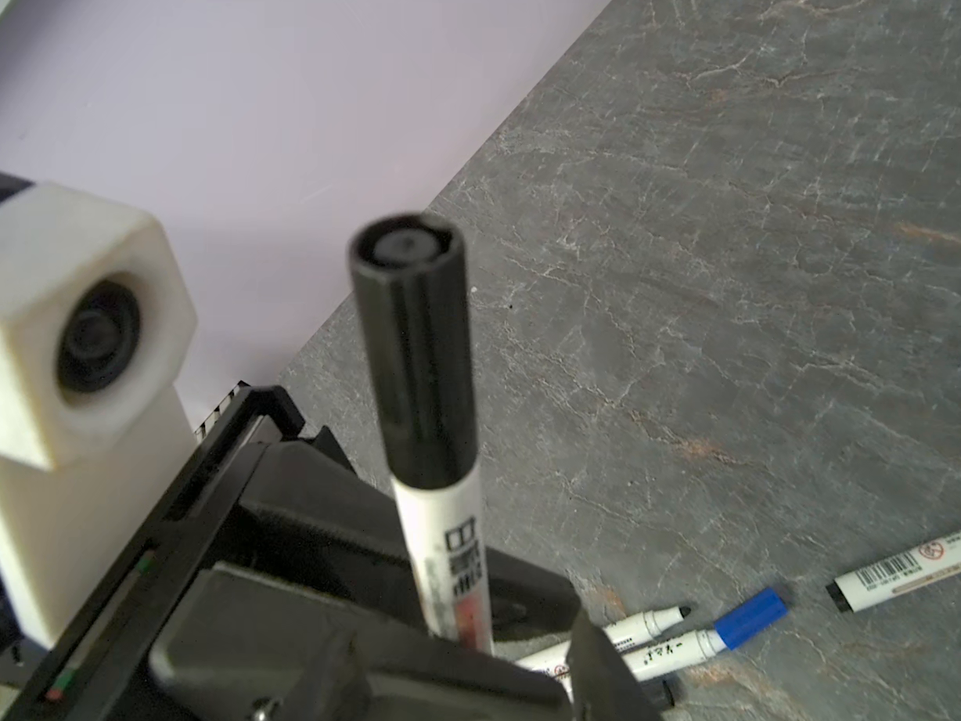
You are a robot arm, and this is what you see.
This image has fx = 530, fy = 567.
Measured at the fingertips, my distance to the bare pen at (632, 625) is 0.233 m.
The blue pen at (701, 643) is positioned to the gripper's right.
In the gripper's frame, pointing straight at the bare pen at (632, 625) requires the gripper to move down.
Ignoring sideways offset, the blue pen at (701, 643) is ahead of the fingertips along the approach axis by 0.115 m.
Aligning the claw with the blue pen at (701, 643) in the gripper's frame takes 0.122 m right and 0.156 m down.
